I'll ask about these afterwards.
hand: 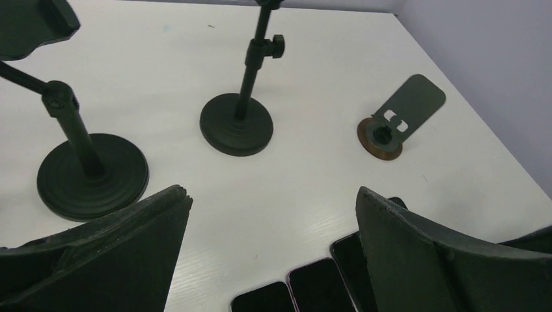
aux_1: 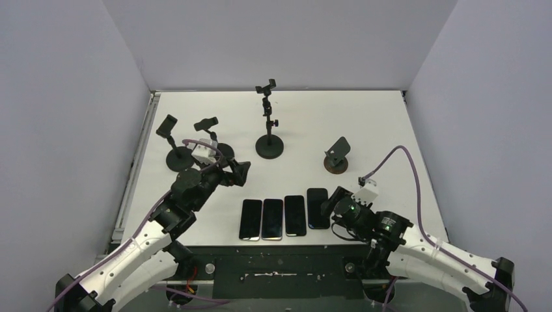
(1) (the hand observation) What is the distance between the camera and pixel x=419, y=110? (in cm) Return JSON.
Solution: {"estimate_cm": 44.1}
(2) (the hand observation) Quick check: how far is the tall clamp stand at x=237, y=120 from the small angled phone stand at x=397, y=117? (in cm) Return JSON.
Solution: {"estimate_cm": 25.7}
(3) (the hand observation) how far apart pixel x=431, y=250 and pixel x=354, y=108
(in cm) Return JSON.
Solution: {"estimate_cm": 50.7}
